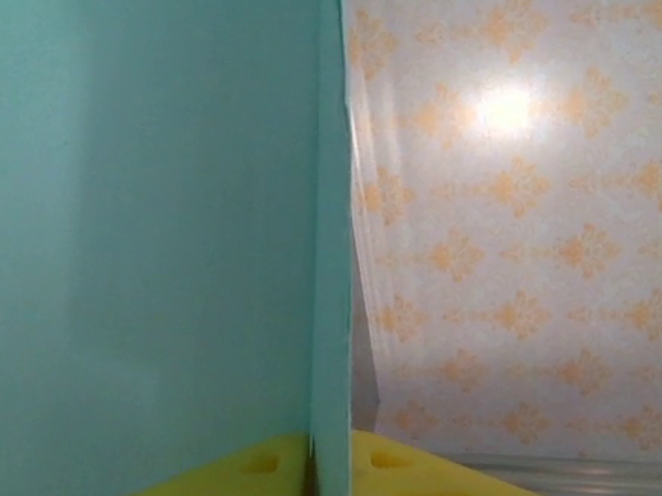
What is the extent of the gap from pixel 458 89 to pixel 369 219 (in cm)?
15.3

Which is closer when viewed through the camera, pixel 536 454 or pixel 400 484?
pixel 400 484

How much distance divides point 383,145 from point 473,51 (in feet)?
0.38

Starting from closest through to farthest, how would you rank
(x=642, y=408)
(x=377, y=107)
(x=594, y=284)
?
1. (x=377, y=107)
2. (x=594, y=284)
3. (x=642, y=408)

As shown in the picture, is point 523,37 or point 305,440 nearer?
point 305,440

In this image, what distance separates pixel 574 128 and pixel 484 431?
1.189 feet

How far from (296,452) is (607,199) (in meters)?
0.53

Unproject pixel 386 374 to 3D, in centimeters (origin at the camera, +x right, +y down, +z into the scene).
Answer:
(6.3, 14.4, 68.5)

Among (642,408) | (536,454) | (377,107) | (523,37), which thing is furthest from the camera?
(536,454)

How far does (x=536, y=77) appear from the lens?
503 millimetres

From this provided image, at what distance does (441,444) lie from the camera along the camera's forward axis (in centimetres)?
71.9

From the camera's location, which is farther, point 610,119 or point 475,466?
point 475,466

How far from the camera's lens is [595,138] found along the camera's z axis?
516mm

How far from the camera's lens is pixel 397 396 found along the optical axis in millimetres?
696

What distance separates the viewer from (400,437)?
0.72 m

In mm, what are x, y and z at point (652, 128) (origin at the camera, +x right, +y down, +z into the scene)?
(271, -101, 503)

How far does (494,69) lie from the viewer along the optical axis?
1.659 feet

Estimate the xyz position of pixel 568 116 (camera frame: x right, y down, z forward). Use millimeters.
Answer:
(204, -113, 512)

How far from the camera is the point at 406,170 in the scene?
0.56 m

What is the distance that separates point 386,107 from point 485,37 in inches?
4.06

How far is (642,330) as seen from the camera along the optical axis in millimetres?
591

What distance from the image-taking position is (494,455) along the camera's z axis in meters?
0.70

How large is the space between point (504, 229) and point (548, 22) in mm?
190
